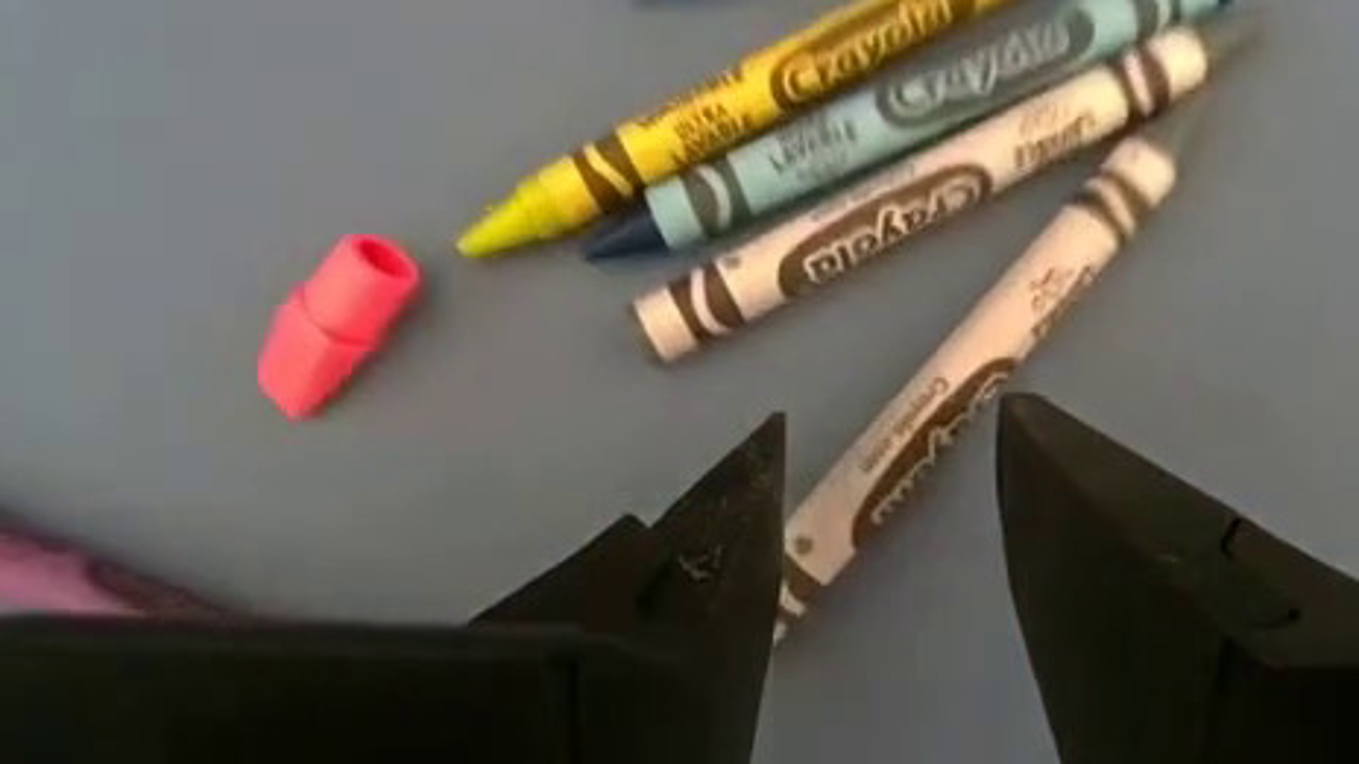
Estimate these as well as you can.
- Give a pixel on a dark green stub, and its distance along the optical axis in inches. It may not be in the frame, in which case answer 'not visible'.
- not visible
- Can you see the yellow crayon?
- yes
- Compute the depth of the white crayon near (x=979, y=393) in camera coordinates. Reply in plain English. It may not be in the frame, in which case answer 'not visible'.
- The picture puts the white crayon near (x=979, y=393) at a depth of 4.4 inches.
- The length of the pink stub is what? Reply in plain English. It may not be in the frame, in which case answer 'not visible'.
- Lengthwise, the pink stub comes in at around 1.0 inches.
